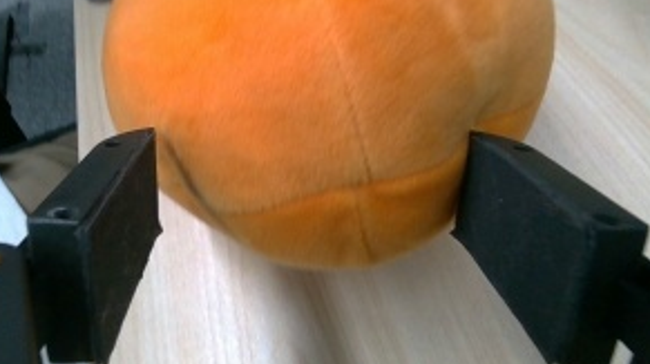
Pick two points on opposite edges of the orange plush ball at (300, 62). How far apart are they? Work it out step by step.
Physical span ≈ 10.0 cm
Opposite edges: (103, 62), (550, 62)
Apparent span = 550 − 103 = 447 px
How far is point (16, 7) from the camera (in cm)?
145.7
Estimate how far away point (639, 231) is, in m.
0.064
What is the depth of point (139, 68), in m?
0.117
